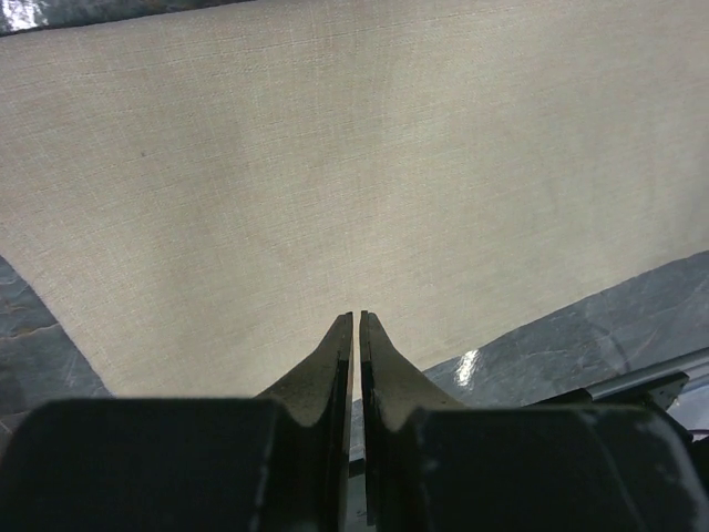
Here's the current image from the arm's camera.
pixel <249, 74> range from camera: 175 mm.
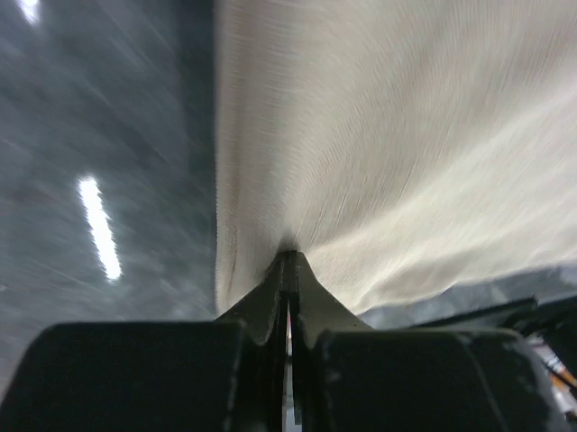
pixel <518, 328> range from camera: 379 mm.
